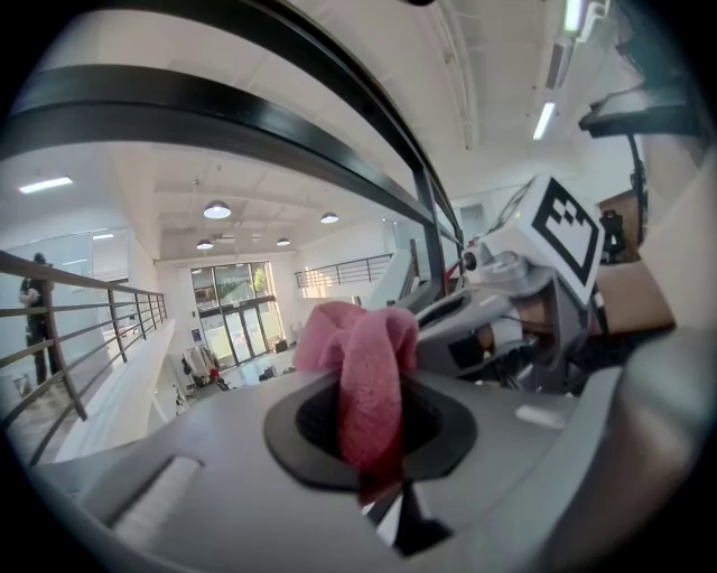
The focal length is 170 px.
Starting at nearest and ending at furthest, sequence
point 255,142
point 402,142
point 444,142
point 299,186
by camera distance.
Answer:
point 255,142, point 402,142, point 444,142, point 299,186

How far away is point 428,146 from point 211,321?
29.238ft

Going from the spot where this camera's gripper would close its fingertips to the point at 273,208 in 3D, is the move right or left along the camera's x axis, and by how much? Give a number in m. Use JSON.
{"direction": "left", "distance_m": 3.030}

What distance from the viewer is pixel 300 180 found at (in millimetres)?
4096

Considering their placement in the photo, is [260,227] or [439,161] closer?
[439,161]

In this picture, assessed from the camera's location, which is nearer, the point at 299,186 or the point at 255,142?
the point at 255,142

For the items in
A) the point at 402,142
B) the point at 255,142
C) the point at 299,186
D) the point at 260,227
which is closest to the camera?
the point at 255,142

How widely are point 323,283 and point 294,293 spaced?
1812mm

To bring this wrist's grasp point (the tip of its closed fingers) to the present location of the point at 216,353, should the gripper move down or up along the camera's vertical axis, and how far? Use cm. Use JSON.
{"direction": "down", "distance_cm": 279.1}

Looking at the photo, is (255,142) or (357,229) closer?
(255,142)

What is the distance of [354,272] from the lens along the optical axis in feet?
20.150

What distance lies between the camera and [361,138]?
3022 mm

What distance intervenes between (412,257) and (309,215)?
428.9 centimetres

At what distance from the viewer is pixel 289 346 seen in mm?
7280

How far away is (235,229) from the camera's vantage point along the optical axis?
5399 mm

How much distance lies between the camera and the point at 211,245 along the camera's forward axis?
3.996 meters

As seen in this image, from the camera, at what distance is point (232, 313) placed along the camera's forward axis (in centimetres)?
584.5

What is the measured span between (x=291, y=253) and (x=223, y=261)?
3.092 m

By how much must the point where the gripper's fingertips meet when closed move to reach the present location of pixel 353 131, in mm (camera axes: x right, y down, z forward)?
(-164, -3117, 2703)

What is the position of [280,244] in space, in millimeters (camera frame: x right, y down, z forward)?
(-3218, -1406, 6304)

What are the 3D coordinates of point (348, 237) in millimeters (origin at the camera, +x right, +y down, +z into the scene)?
(-453, -1579, 6233)

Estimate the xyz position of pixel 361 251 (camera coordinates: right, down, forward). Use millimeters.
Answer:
(12, -1019, 5978)

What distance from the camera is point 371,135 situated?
299.5cm

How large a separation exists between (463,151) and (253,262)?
28.107 feet

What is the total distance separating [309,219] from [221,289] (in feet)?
14.984

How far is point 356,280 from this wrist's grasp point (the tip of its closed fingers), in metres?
5.994

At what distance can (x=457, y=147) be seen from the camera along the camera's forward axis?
10.440 feet
